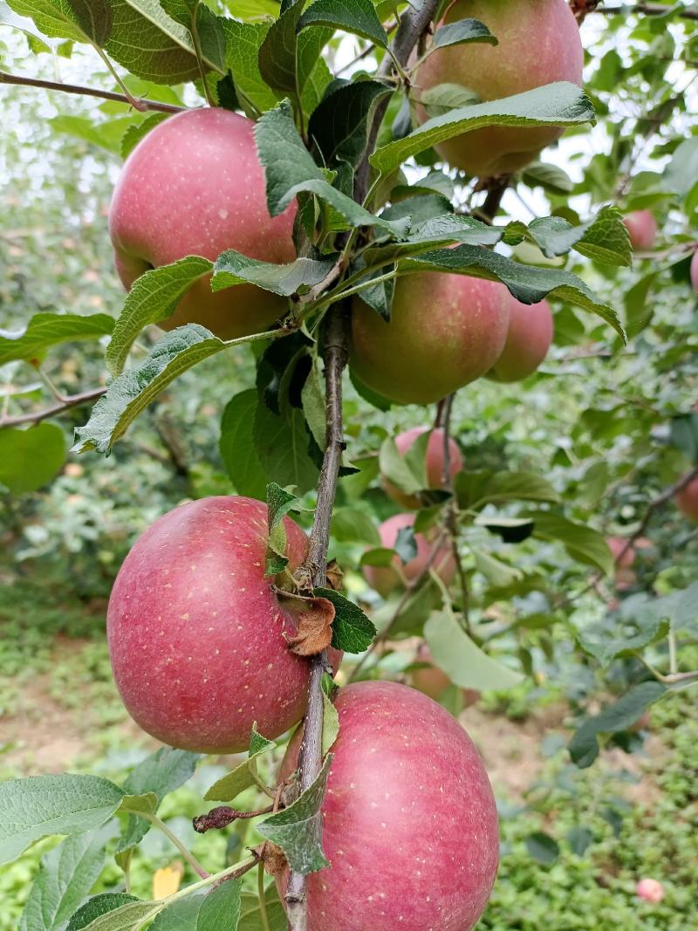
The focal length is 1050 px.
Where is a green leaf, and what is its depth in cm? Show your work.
Location: (490, 114)
Edges: (372, 155), (585, 96)
Apparent size = √((585 − 372)² + (155 − 96)²) = 221 px
Real size ≈ 6.5 cm
Depth = focal length × real size ÷ apparent size = 1050 × 6.5 ÷ 221 = 30.9 cm
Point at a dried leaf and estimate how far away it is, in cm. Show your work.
Location: (310, 624)
Edges: (309, 598), (311, 655)
Apparent size = √((311 − 309)² + (655 − 598)²) = 57 px
Real size ≈ 1.9 cm
Depth = focal length × real size ÷ apparent size = 1050 × 1.9 ÷ 57 = 35.0 cm
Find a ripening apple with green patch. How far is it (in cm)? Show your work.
Location: (200, 215)
Edges: (170, 116), (237, 336)
Apparent size = √((237 − 170)² + (336 − 116)²) = 230 px
Real size ≈ 8.3 cm
Depth = focal length × real size ÷ apparent size = 1050 × 8.3 ÷ 230 = 37.9 cm
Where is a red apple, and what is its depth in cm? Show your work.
Location: (206, 628)
Edges: (202, 498), (211, 751)
Apparent size = √((211 − 202)² + (751 − 498)²) = 253 px
Real size ≈ 8.3 cm
Depth = focal length × real size ÷ apparent size = 1050 × 8.3 ÷ 253 = 34.4 cm
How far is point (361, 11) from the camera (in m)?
0.346
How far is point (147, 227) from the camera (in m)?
0.380
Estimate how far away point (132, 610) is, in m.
0.347
